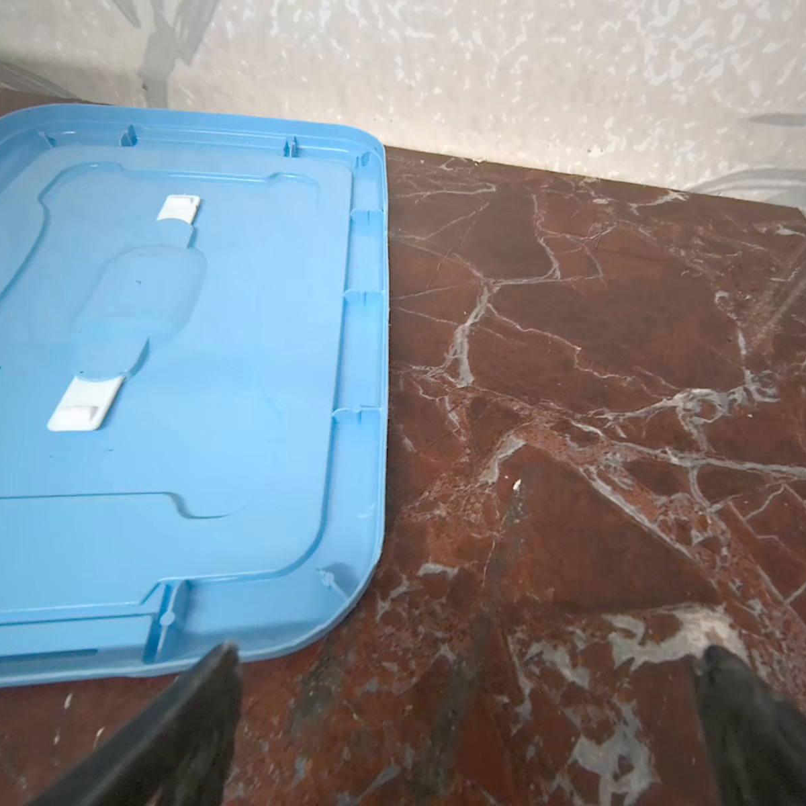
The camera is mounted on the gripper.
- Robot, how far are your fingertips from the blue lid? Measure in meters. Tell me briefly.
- I'd put it at 0.264 metres.
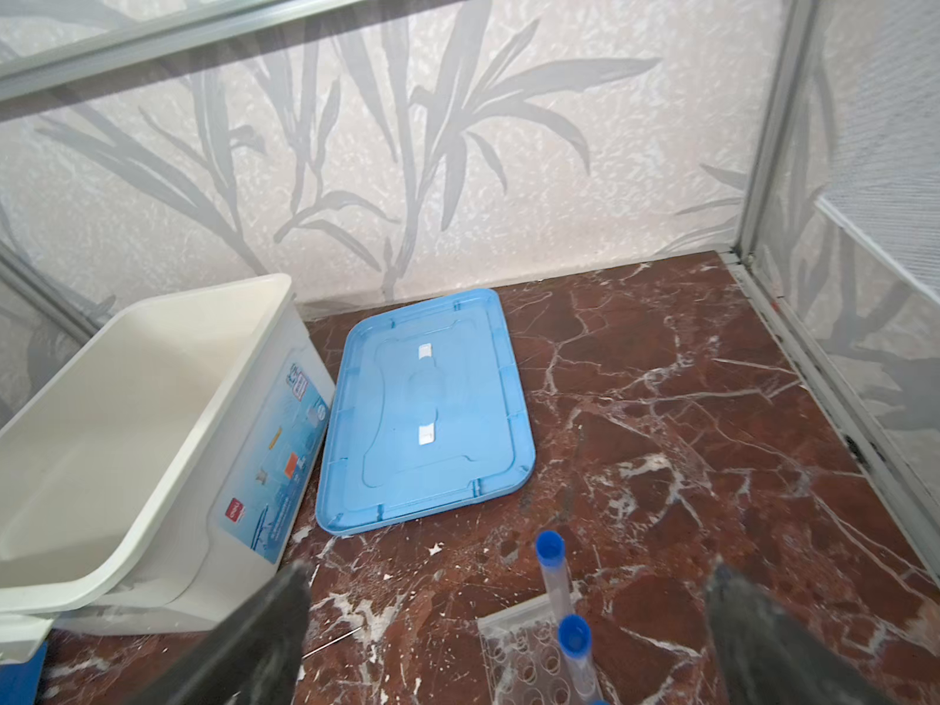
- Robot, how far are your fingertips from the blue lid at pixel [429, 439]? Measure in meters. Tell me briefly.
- I'd put it at 0.392 metres.
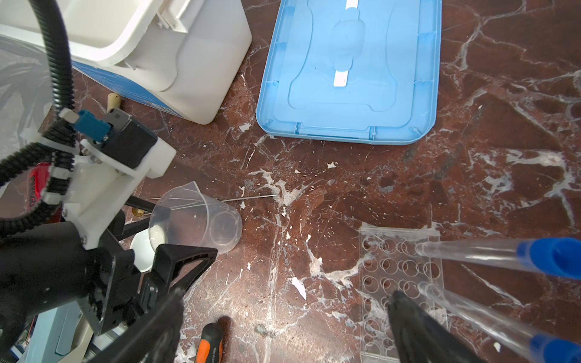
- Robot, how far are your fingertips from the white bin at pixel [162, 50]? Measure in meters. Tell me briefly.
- I'd put it at 0.271 metres.
